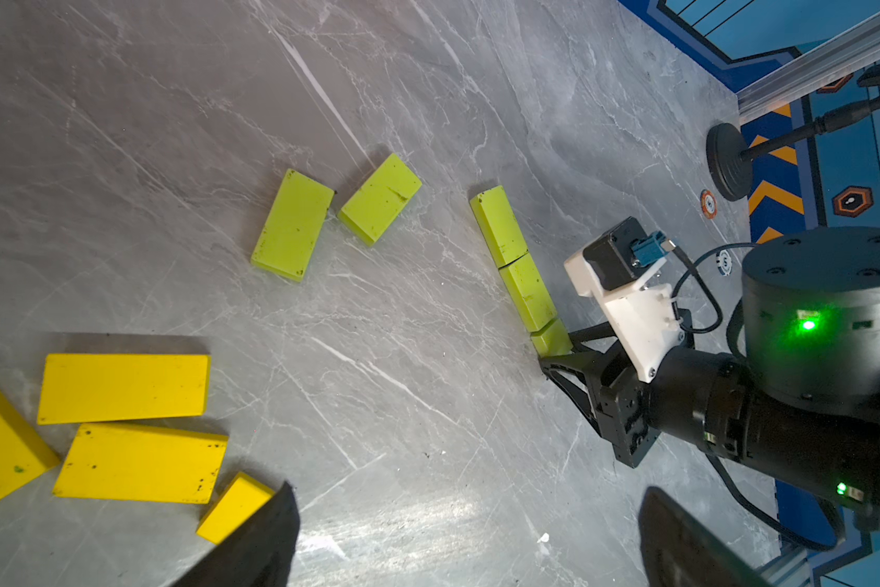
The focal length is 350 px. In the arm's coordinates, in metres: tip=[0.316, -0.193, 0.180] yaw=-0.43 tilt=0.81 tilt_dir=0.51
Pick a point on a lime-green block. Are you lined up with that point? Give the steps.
Lime-green block: at (296, 216)
Going straight down, the gripper lands at: (342, 425)
Gap right in the picture ≈ -0.037 m
Gap up in the picture ≈ 0.122 m
Picture right, in the arm's axes = (cos(yaw), sin(yaw)) = (cos(-0.43), sin(-0.43)) = (0.909, -0.417)
Picture up, in the arm's axes = (-sin(yaw), cos(yaw)) = (0.417, 0.909)
Move = gap right × picture right + gap up × picture up = -0.037 × (0.909, -0.417) + 0.122 × (0.417, 0.909) = (0.017, 0.126) m
New position = tip + move = (0.316, -0.193) + (0.017, 0.126) = (0.333, -0.067) m
Distance to move = √(0.017² + 0.126²) = 0.127 m
Lined up (within 0.02 m)? 0.127 ≥ 0.02, so no
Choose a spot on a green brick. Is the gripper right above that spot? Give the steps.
Green brick: at (491, 207)
Going straight down, the gripper lands at: (342, 425)
Gap right in the picture ≈ 0.108 m
Gap up in the picture ≈ 0.160 m
Picture right, in the arm's axes = (cos(yaw), sin(yaw)) = (cos(-0.43), sin(-0.43)) = (0.909, -0.417)
Picture up, in the arm's axes = (-sin(yaw), cos(yaw)) = (0.417, 0.909)
Move = gap right × picture right + gap up × picture up = 0.108 × (0.909, -0.417) + 0.160 × (0.417, 0.909) = (0.165, 0.100) m
New position = tip + move = (0.316, -0.193) + (0.165, 0.100) = (0.481, -0.093) m
Distance to move = √(0.165² + 0.100²) = 0.193 m
Lined up (within 0.02 m)? 0.193 ≥ 0.02, so no
